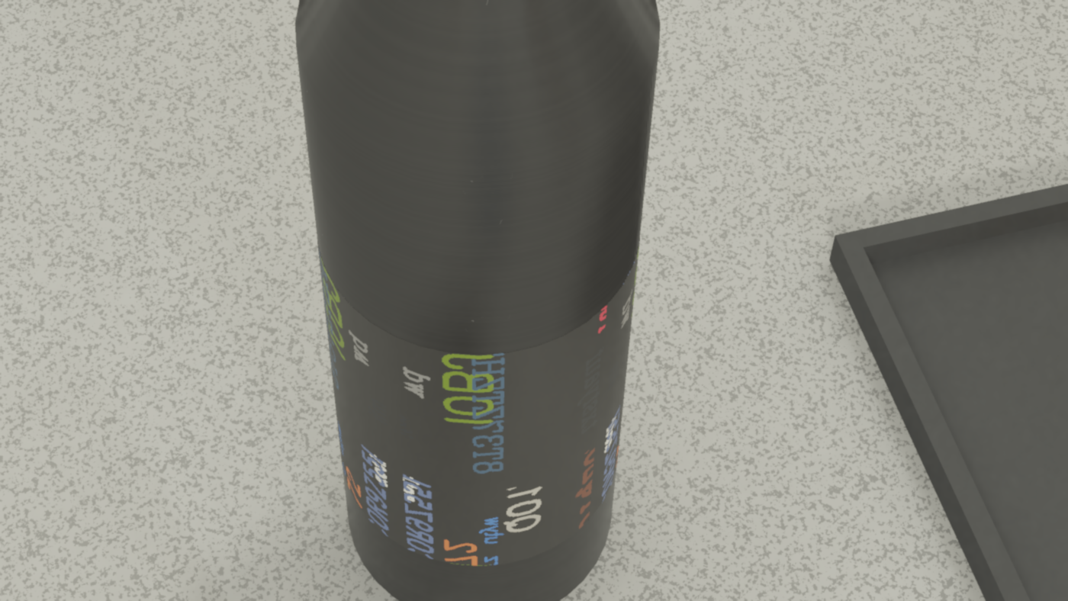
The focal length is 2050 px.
- lens-to-spot at (933, 593) distance: 66.6 cm
- estimated depth of the spot at (522, 402): 55.2 cm
- the spot at (362, 405) depth from viewpoint: 57.6 cm
